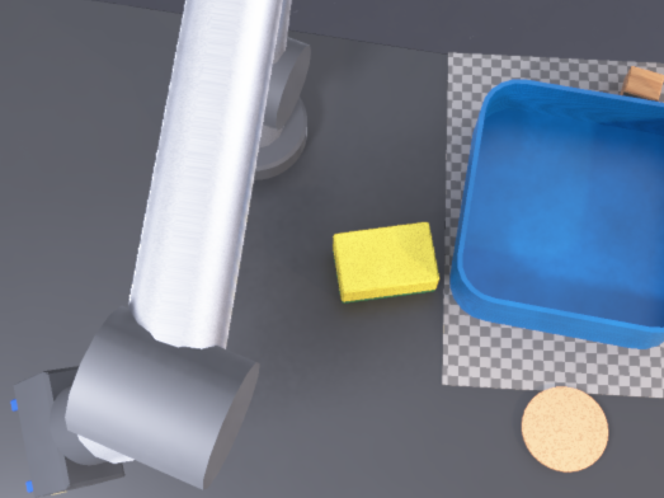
Estimate how far from the lens the sponge at (385, 262) is. Report lengths in m. Use a full sentence.
The estimated depth of the sponge at (385, 262) from the camera is 1.28 metres.

What's the range from the camera to the bin at (582, 215)? Report lengths in m. Use a full sentence.
The bin at (582, 215) appears at a camera distance of 1.35 metres.

How much distance separates the camera from the coaster at (564, 428)? Report lengths in m. Use a full sentence.
The distance from the camera to the coaster at (564, 428) is 1.26 metres.

Please tell me the depth of the block at (643, 84) as seen from the camera. Report lengths in m. Use a full sentence.
Looking through the camera, the block at (643, 84) is about 1.37 metres away.

Depth to point (188, 379), please. Report lengths in m. Use a full sentence.
Point (188, 379) sits 0.76 metres from the camera.

What is the depth value of point (438, 280)? Report lengths in m. Use a full sentence.
In this image, the depth of point (438, 280) is roughly 1.28 metres.

